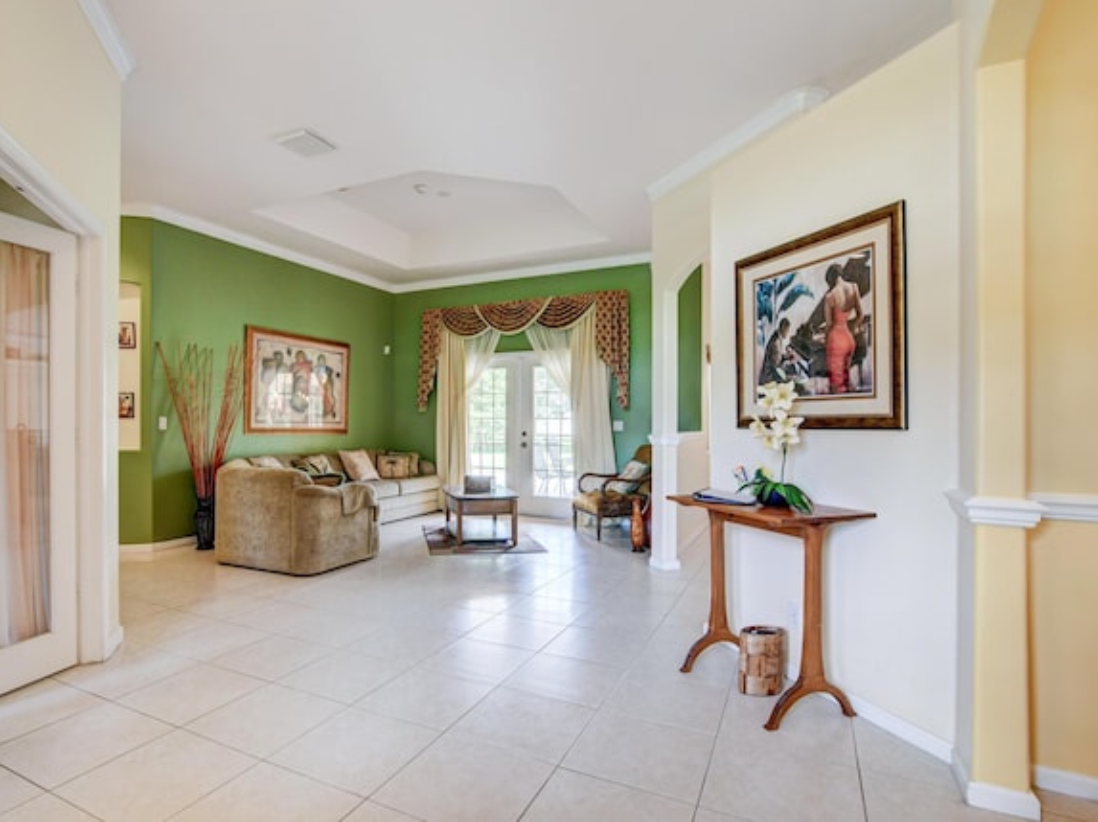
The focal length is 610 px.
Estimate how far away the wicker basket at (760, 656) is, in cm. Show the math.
Endpoints: (763, 625), (763, 696)
Actual size ≈ 33.5 cm
Apparent size = 696 − 625 = 71 px
Distance = focal length × actual size ÷ apparent size = 610 × 33.5 ÷ 71 = 287.8 cm
